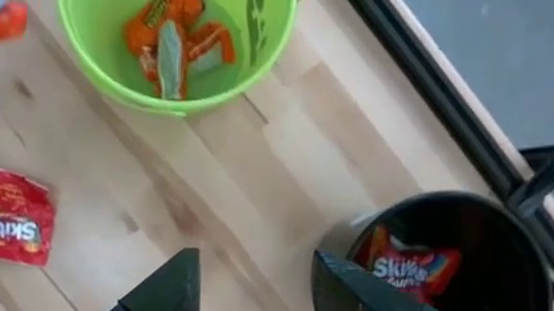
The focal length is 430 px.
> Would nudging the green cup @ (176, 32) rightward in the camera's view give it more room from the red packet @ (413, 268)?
no
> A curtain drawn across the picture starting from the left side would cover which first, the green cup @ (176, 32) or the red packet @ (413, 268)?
the green cup
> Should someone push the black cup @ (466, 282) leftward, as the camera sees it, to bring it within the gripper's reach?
yes
